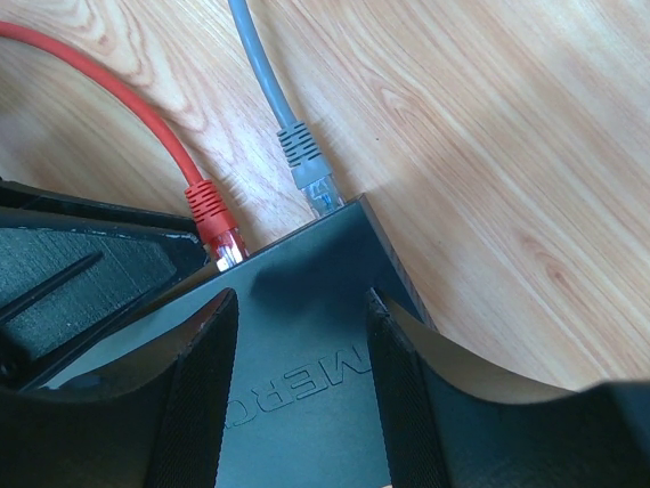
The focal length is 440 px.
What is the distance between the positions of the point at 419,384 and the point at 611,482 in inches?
1.83

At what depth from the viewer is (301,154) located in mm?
154

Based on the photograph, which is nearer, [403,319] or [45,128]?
[403,319]

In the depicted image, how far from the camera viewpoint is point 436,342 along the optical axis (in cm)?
9.7

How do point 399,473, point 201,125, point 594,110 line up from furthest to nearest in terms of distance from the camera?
point 201,125, point 594,110, point 399,473

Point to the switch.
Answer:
[299, 308]

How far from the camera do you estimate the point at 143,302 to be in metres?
0.154

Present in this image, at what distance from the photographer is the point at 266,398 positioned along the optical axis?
166 mm

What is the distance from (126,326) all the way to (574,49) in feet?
0.620

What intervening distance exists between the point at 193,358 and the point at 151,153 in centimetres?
12.0

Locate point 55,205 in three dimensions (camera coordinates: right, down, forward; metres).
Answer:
(-0.101, -0.014, 0.159)

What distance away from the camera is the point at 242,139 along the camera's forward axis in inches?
6.82

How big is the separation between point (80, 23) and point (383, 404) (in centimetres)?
18.5

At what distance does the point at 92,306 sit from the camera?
0.148 meters

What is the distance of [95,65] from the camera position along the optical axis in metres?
0.173

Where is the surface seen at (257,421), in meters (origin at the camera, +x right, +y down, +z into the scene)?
(-0.026, 0.068, 0.169)

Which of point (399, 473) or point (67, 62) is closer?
point (399, 473)

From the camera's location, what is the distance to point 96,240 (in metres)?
0.143
